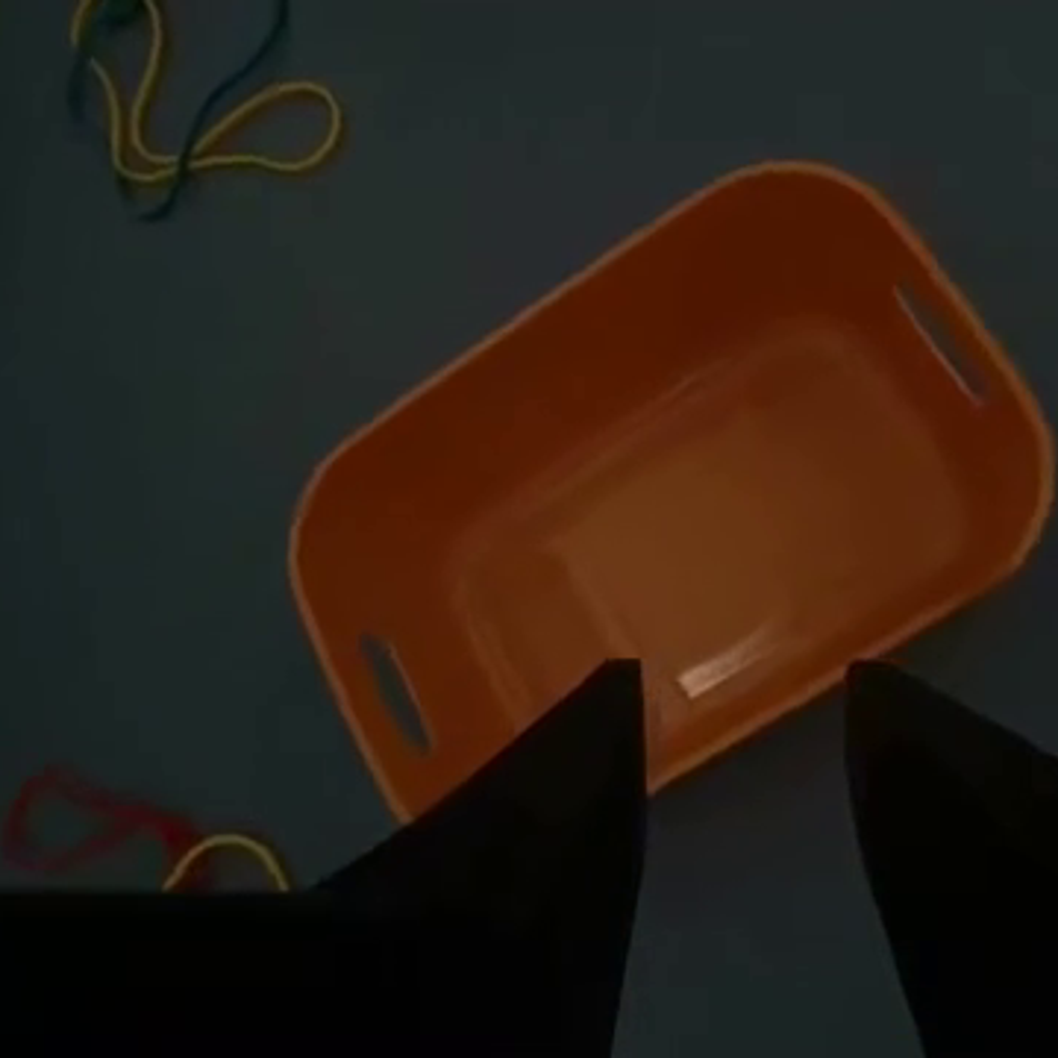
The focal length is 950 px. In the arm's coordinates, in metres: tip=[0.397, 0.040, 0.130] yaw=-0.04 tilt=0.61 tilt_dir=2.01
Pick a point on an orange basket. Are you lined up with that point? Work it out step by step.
Orange basket: pixel (709, 480)
Going straight down, the gripper lands at: (877, 701)
Gap right in the image ≈ -0.041 m
Gap up in the image ≈ 0.058 m
Image right, in the arm's axes = (cos(yaw), sin(yaw)) = (cos(-0.04), sin(-0.04)) = (0.999, -0.040)
Image up, in the arm's axes = (-sin(yaw), cos(yaw)) = (0.040, 0.999)
Move = gap right · image right + gap up · image up = -0.041 · (0.999, -0.040) + 0.058 · (0.040, 0.999) = (-0.039, 0.060) m
New position = tip + move = (0.397, 0.040) + (-0.039, 0.060) = (0.358, 0.100) m
Length of the move = √((-0.039)² + 0.060²) = 0.072 m
Lined up (within 0.02 m)? 0.072 ≥ 0.02, so no
